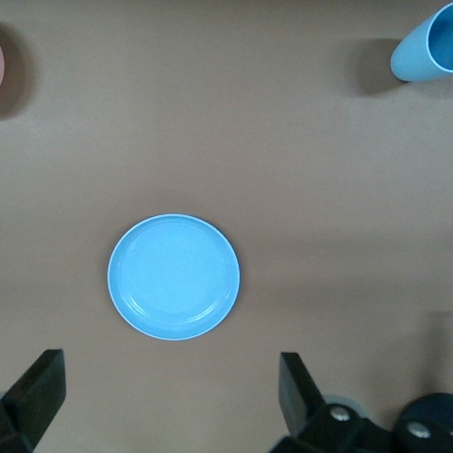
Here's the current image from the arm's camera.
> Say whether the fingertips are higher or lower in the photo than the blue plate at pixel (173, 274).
Lower.
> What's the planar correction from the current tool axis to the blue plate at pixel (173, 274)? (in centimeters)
Left 2.6 cm and down 5.9 cm.
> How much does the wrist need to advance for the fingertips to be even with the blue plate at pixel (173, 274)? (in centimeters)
40.0 cm.
